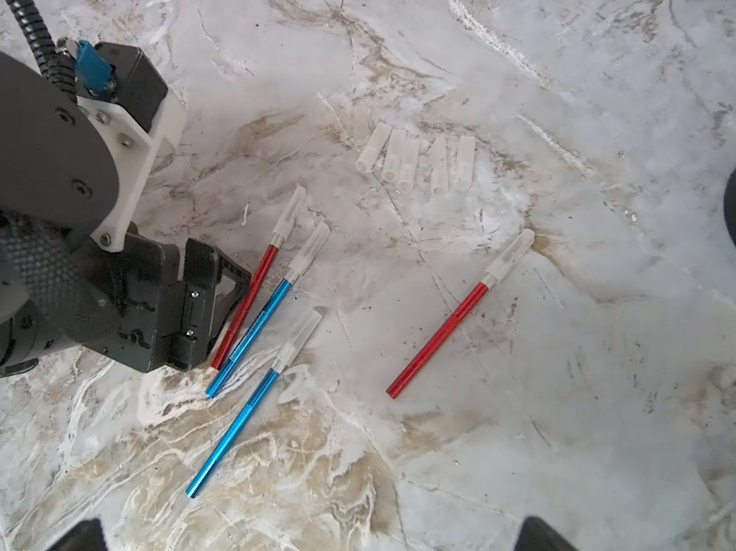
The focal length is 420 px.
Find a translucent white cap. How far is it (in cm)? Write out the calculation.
Pixel: (301, 262)
Opposite edges: (288, 280), (327, 226)
Size in pixels = sqrt((327 - 288)**2 + (280 - 226)**2) = 67 px
Actual size ~ 4.8 cm
Distance = focal length * actual size / size in pixels = 420 * 4.8 / 67 = 30.1 cm
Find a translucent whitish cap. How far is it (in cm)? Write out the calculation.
Pixel: (284, 226)
Opposite edges: (274, 246), (303, 188)
Size in pixels = sqrt((303 - 274)**2 + (246 - 188)**2) = 65 px
Actual size ~ 5.0 cm
Distance = focal length * actual size / size in pixels = 420 * 5.0 / 65 = 32.3 cm
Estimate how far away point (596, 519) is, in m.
0.242
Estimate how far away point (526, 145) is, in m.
0.314
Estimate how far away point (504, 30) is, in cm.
34.5
